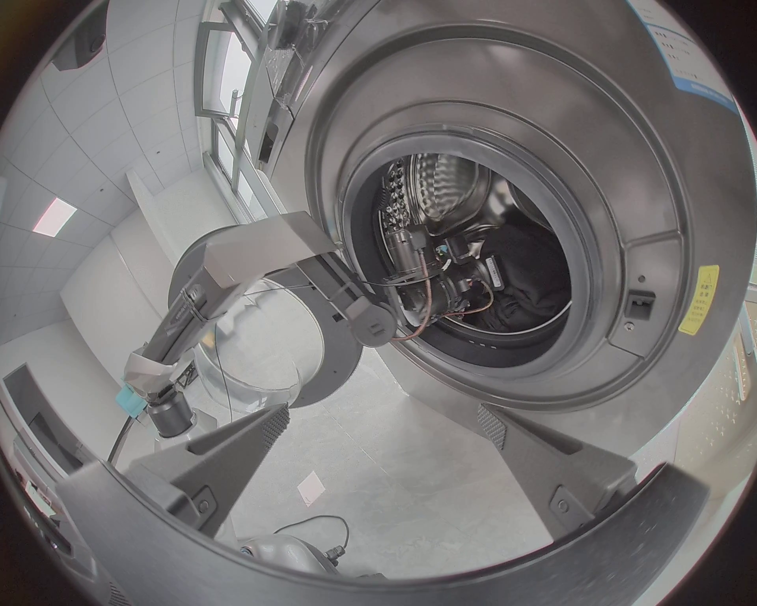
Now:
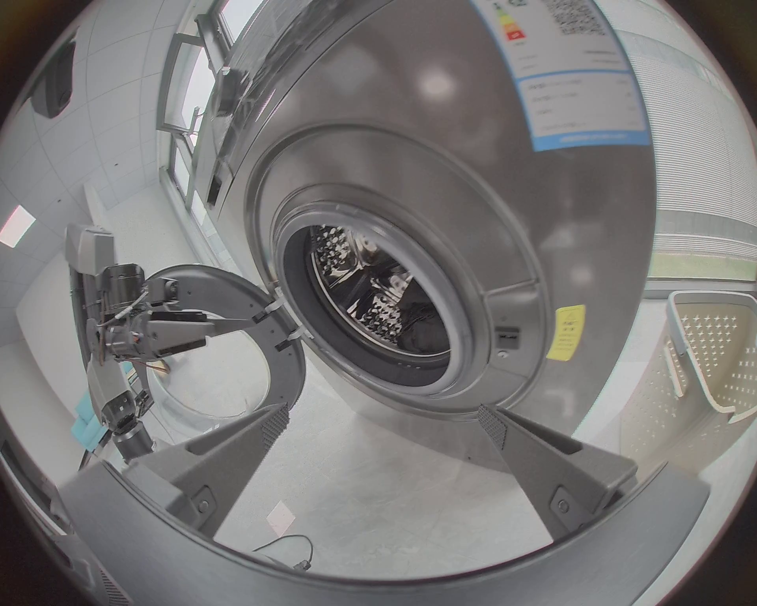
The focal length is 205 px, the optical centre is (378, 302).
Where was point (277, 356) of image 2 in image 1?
[334, 327]
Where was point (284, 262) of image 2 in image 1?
[352, 215]
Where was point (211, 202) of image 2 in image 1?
[263, 160]
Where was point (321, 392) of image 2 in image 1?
[370, 369]
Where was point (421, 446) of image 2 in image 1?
[476, 435]
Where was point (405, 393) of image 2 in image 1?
[477, 375]
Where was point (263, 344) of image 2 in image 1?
[319, 313]
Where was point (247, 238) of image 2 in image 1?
[307, 194]
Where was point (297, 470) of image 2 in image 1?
[341, 447]
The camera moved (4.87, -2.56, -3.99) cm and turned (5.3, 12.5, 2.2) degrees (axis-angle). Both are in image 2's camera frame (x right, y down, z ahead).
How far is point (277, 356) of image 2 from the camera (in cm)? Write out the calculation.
In image 1: (334, 327)
Lens distortion: too large to triangulate
Estimated depth ≈ 39.1 cm
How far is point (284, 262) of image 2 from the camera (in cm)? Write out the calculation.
In image 1: (352, 215)
Lens distortion: small
Without the rotation = (352, 215) rotated by (-5.3, -12.5, -2.2) degrees = (303, 235)
Parallax in y = 235 − 262 = -27 px
Pixels from centre = 235 − 302 = -67 px
Depth = (focal length × move down − pixels from centre × move ahead) / parallax = (205 × (-2.56) − (-67) × (-3.99)) / (-27) = (-524.8 − 267.33) / (-27) = -792.13 / (-27) = 29.3 cm
